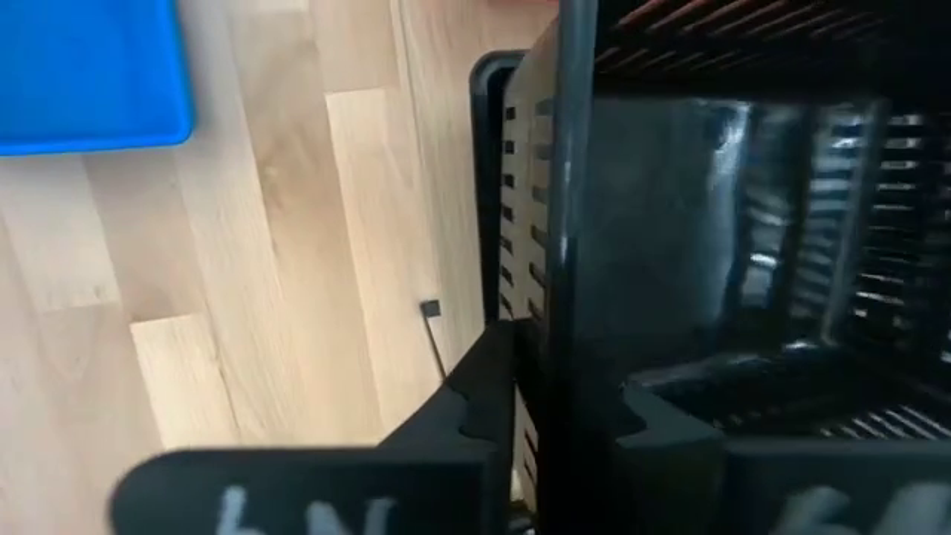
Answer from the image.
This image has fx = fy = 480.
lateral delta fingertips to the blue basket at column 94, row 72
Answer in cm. 22.4 cm left
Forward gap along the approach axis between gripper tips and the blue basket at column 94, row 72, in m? 0.192 m
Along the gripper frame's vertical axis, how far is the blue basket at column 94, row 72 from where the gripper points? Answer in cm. 6.5 cm up
